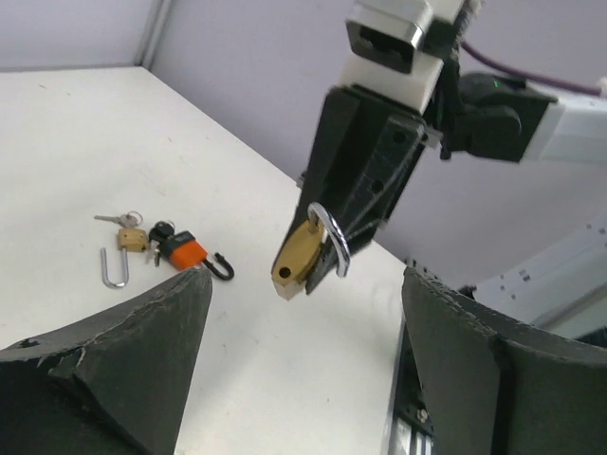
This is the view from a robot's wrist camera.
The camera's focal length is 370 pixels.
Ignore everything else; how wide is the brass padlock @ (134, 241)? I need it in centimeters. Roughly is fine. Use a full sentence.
To grasp the brass padlock @ (134, 241), the gripper must open about 3 centimeters.
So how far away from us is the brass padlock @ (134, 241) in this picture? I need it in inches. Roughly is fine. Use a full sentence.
The camera sees the brass padlock @ (134, 241) at a depth of 17 inches.
